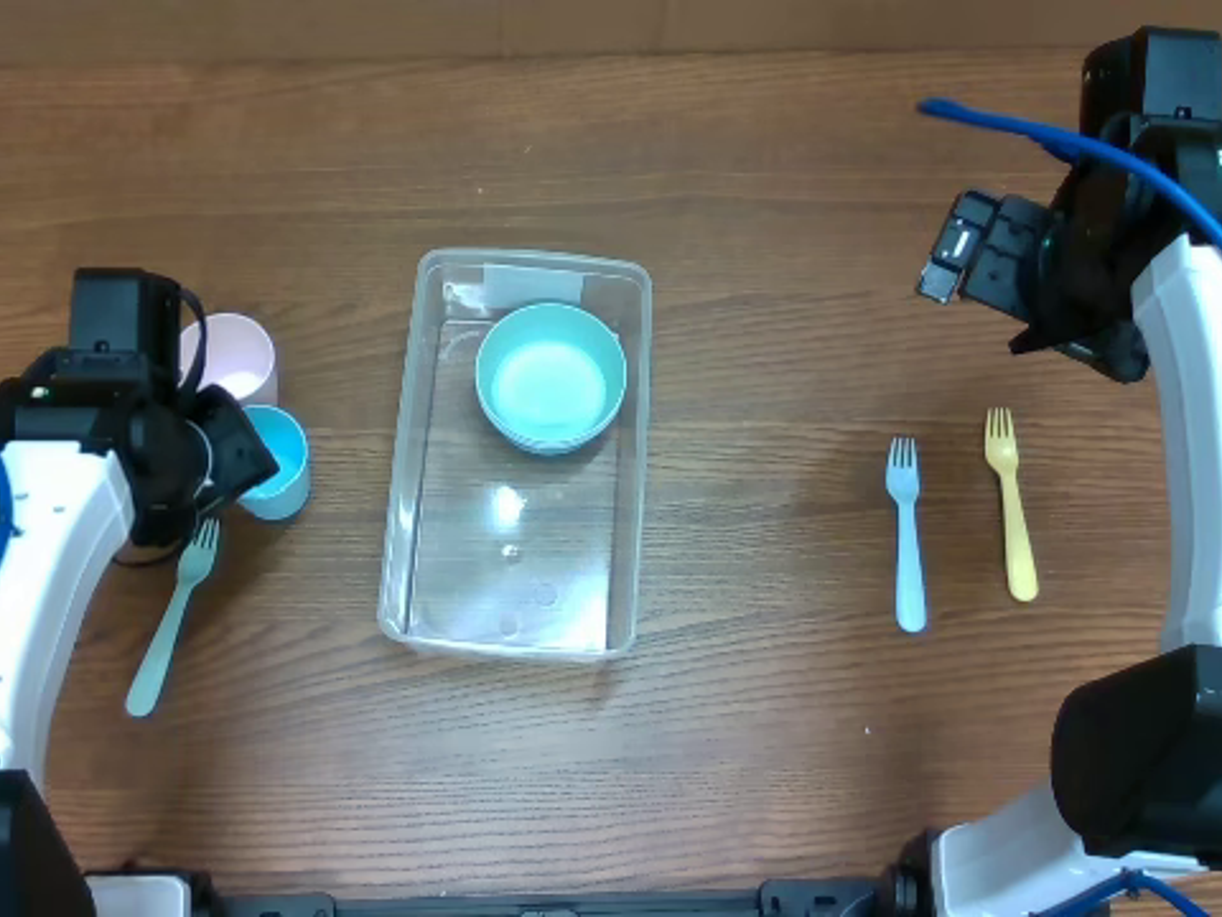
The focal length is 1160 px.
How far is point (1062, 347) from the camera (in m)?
0.686
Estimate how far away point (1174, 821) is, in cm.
46.4
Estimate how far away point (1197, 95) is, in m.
0.556
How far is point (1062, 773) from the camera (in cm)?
51.0
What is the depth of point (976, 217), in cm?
70.1
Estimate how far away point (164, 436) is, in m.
0.608
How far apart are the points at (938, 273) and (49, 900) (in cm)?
58.3
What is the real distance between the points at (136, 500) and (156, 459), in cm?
2.5
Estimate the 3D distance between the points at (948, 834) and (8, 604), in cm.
53.2
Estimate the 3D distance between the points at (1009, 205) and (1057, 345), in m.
0.087
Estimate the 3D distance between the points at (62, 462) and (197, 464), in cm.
16.6
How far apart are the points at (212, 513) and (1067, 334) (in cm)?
53.3
